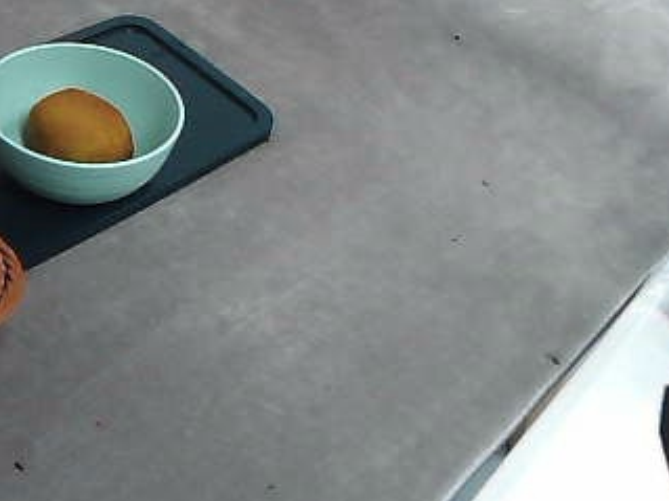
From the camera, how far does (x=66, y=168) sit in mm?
530

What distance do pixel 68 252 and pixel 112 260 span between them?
26 mm

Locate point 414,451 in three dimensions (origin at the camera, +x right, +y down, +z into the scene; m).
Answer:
(0.043, 0.108, 0.524)

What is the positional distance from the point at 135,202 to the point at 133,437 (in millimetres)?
169

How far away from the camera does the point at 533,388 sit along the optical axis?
0.579 m

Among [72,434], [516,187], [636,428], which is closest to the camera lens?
[72,434]

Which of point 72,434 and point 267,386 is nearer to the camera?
point 72,434

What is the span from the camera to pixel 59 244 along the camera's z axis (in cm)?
55.9

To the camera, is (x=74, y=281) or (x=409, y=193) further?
(x=409, y=193)

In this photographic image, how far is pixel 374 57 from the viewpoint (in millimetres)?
791

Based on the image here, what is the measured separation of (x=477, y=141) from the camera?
742mm

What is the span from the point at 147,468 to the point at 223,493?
0.128ft

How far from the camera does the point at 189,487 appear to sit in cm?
47.4

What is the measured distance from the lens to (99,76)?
0.617 m

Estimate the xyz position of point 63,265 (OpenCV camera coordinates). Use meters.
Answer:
(-0.157, 0.008, 0.550)

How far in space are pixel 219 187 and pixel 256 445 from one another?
197 millimetres

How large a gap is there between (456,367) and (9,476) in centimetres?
25.7

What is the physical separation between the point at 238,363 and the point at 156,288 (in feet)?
0.226

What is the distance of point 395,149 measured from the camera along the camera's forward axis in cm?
70.8

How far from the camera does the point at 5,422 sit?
0.472 meters

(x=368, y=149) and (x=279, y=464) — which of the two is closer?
(x=279, y=464)

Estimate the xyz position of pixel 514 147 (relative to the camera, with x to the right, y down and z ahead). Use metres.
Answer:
(0.142, -0.081, 0.748)

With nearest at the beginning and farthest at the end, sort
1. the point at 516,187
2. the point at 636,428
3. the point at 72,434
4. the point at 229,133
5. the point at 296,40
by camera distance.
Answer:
the point at 72,434 → the point at 636,428 → the point at 229,133 → the point at 516,187 → the point at 296,40
